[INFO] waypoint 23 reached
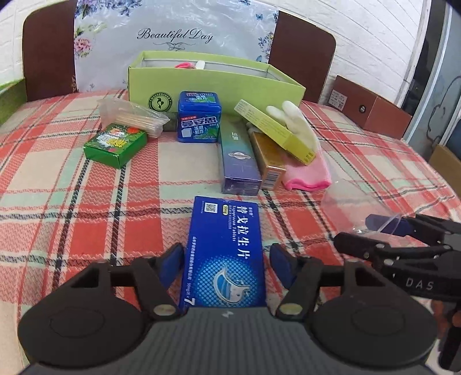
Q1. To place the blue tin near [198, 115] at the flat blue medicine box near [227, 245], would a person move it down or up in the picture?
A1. Down.

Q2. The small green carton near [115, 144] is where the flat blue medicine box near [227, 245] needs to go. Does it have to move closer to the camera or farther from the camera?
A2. Farther.

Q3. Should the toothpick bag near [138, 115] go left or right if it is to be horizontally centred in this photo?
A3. Right.

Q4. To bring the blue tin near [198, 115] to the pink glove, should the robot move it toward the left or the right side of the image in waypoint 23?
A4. Right.

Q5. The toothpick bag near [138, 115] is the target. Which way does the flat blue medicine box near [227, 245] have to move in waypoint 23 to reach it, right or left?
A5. Left.

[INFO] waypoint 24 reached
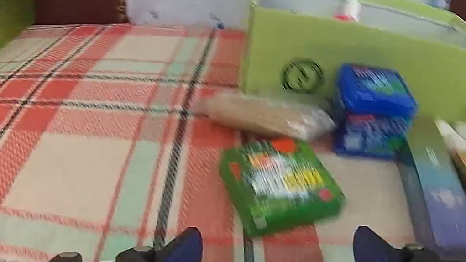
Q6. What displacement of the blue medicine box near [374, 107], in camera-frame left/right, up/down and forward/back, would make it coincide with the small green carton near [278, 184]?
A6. 6.7 cm to the left; 4.9 cm down; 3.6 cm back.

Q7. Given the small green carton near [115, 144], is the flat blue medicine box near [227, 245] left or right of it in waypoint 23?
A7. Right.

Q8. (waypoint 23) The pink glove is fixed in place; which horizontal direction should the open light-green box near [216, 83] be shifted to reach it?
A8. Right.

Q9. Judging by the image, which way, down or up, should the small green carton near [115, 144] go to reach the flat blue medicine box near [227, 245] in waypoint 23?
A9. Down.

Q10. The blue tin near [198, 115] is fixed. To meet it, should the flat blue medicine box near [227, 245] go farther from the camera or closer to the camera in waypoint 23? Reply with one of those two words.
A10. Farther.

